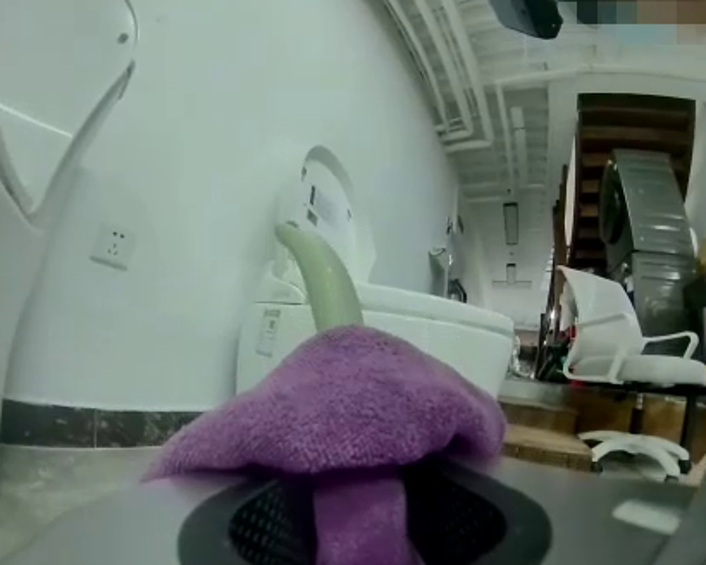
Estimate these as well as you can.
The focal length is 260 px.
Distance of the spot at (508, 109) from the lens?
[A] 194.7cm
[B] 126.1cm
[A]
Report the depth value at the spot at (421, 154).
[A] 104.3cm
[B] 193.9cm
[B]
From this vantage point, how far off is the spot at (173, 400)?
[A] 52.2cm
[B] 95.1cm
[A]
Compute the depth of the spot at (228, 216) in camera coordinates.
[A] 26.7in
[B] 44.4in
[A]
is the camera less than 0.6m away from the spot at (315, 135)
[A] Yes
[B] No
[B]
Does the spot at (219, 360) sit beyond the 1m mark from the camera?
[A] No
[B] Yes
[A]
